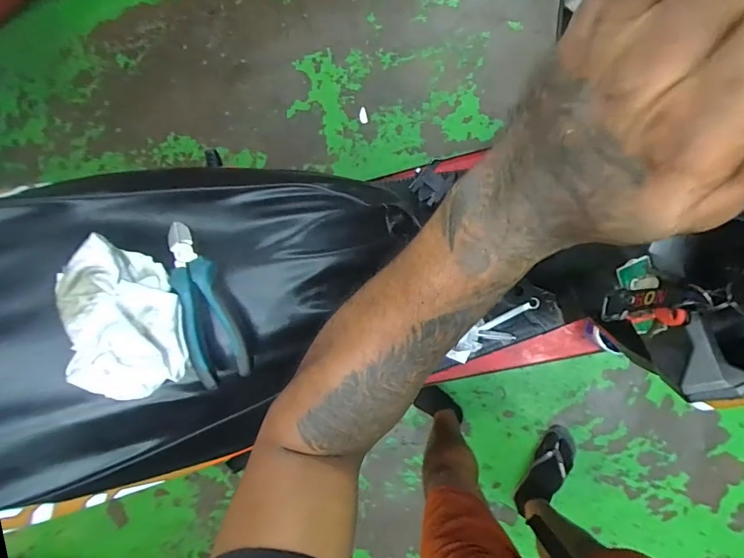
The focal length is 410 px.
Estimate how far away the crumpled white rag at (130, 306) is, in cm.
37.0
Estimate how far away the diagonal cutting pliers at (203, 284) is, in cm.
37.4
